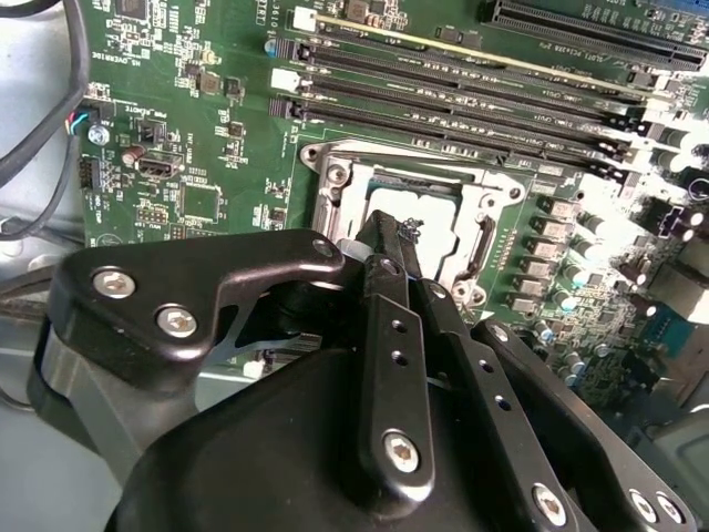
Is the spot at (660, 497) or the spot at (152, 155) the nearer one?
1: the spot at (660, 497)
2: the spot at (152, 155)
1
Looking at this photo, would you say the spot at (224, 42) is nearer to the camera than the spot at (63, 282)?
1: No
2: Yes
1
I'm checking: the spot at (142, 80) further than 10 cm from the camera?
1: No
2: Yes
2
quick q: the spot at (41, 379) farther from cam than the spot at (267, 182)?
1: No
2: Yes
1
How far is it from the spot at (142, 80) over to the spot at (152, 155)?
1: 1.6 cm
2: 2.9 cm
2
